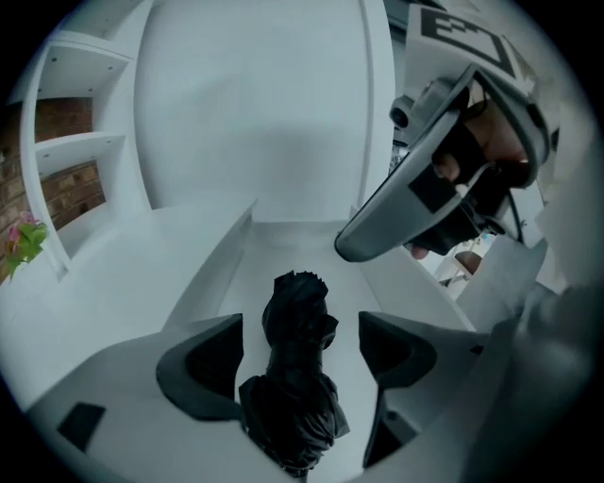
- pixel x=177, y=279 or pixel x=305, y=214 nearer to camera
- Pixel x=177, y=279.
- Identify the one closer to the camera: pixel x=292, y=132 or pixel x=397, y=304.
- Pixel x=397, y=304.
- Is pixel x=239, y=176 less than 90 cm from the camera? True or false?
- True.
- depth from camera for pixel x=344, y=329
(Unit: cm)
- Roughly 20.7 cm.
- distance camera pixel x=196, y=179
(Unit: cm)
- Roughly 45.4 cm.
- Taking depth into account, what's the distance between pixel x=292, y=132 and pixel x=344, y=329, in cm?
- Roughly 56.2 cm.
